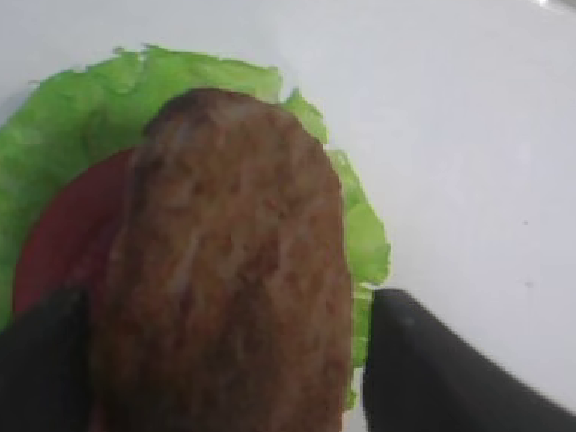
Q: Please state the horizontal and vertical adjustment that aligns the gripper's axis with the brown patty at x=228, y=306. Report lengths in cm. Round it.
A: Approximately 0 centimeters to the left and 1 centimeter up.
